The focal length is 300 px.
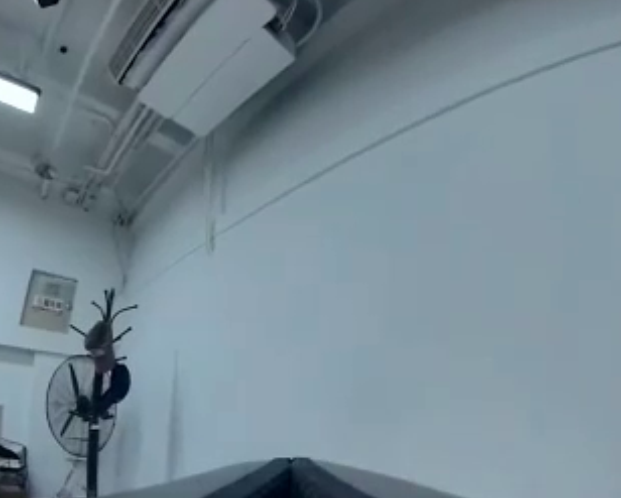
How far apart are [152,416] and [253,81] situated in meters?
2.271

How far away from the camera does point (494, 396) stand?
0.665 meters

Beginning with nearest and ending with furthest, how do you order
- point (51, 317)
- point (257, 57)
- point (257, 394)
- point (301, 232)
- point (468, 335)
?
point (468, 335)
point (257, 394)
point (301, 232)
point (257, 57)
point (51, 317)

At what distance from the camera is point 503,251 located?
2.611 feet

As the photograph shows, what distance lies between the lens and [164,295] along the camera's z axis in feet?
6.992

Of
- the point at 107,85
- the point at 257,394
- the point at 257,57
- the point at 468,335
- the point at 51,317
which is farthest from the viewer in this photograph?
the point at 51,317

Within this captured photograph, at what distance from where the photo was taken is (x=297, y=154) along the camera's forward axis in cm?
159.6

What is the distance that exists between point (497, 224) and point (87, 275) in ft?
11.244

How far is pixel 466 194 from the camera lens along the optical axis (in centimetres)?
92.7

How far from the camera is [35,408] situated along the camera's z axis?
191.8 centimetres

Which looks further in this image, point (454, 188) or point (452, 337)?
point (454, 188)

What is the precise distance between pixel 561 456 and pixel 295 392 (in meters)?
0.882

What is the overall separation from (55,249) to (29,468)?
216.9 centimetres

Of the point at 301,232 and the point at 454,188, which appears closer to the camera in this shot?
the point at 454,188

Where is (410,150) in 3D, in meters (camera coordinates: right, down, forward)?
(0.373, -0.378, 1.133)

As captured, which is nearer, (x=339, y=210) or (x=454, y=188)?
(x=454, y=188)

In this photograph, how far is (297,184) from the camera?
1501mm

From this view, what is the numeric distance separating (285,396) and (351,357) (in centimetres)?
34.0

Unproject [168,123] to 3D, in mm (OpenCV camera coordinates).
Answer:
(-1167, -1087, 2397)

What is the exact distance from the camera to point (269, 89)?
2.113 metres

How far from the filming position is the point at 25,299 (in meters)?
2.181

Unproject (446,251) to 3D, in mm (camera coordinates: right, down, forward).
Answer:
(417, -3, 907)

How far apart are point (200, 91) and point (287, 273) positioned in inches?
50.50
